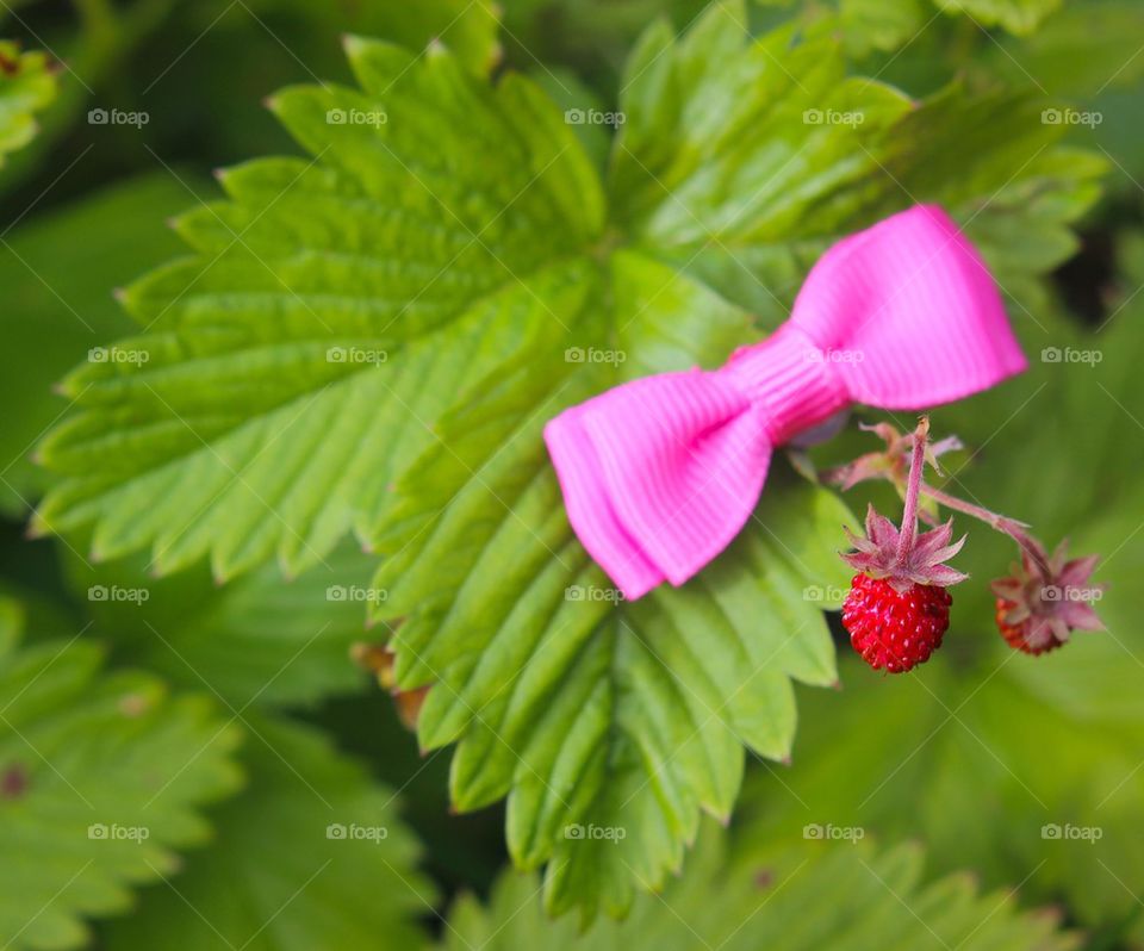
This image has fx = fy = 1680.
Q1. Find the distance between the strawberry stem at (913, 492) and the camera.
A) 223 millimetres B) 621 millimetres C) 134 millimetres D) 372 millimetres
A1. C

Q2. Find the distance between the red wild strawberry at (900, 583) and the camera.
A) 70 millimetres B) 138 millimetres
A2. B

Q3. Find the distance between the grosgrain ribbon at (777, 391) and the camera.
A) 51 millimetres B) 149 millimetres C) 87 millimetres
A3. B

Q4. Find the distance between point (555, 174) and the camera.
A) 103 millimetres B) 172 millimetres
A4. B

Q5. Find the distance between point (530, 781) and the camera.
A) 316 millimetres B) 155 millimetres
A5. B

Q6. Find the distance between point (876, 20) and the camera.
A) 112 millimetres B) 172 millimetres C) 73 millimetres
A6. B

